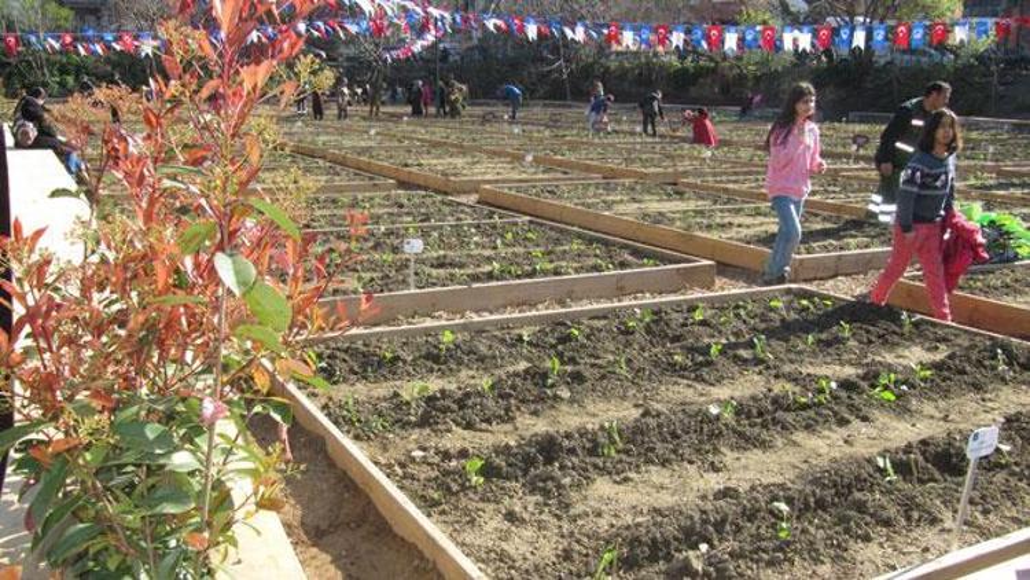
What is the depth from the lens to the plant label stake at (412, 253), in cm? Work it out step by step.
Edges: (413, 237), (413, 289)
True span across the view ≈ 34.2 cm
Span in pixels = 289 − 237 = 52 px
Focal length ≈ 960 px
Depth = focal length × true span / span in pixels = 960 × 34.2 / 52 = 631.4 cm
